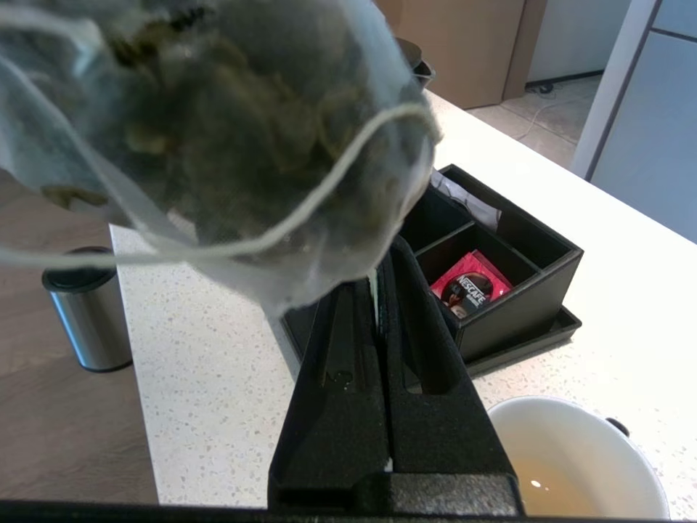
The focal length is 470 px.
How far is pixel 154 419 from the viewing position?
1.126ft

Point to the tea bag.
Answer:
(214, 123)

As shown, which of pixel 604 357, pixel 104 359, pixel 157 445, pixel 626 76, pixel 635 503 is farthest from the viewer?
pixel 626 76

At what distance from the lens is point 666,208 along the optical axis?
151.2cm

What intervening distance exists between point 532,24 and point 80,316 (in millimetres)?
2897

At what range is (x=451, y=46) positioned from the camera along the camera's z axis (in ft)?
9.021

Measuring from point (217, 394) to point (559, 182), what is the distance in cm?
51.8

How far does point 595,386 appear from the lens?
15.08 inches

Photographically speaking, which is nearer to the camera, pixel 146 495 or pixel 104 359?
pixel 146 495

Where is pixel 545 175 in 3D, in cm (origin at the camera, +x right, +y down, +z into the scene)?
(27.0, -11.8, 65.1)

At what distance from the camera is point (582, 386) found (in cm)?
38.3

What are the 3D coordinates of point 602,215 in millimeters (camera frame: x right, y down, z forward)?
(307, -56, 575)

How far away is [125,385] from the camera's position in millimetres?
1394

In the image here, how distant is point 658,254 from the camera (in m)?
0.518

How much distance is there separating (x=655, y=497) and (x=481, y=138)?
0.605m

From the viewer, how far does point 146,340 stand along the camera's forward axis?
15.95 inches

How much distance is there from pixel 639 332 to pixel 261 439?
345 mm

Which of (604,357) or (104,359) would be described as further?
(104,359)
